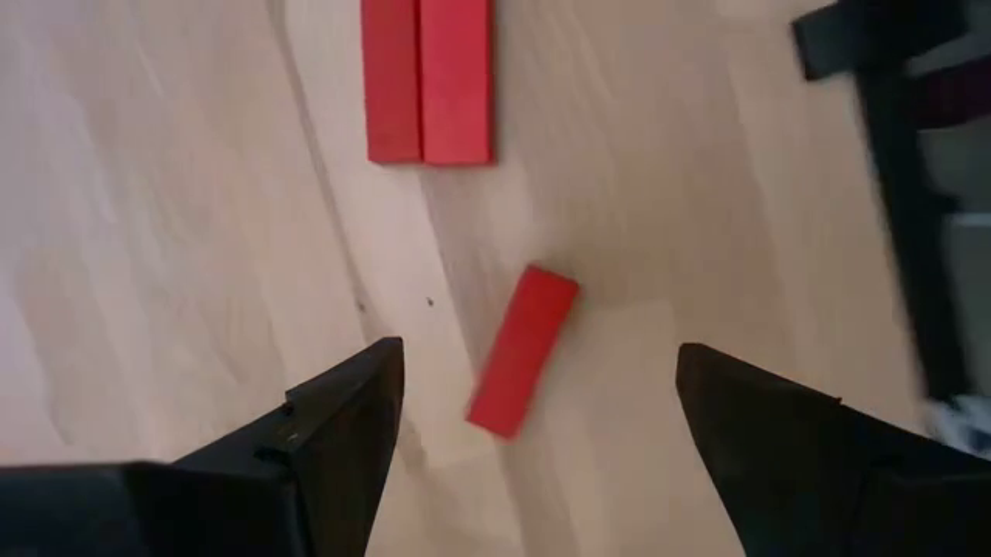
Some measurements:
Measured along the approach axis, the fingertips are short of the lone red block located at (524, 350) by 10 cm.
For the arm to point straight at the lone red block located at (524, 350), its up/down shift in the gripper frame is 5 cm down.
